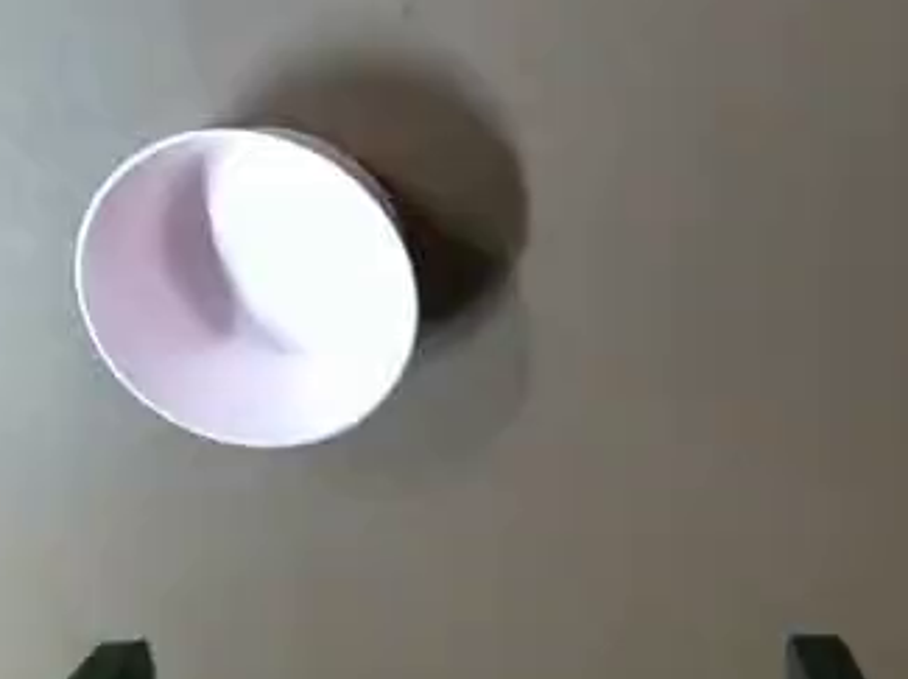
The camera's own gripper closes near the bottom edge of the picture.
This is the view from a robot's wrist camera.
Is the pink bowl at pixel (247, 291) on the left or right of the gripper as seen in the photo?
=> left
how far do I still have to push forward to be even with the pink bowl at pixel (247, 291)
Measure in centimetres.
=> about 27.0 cm
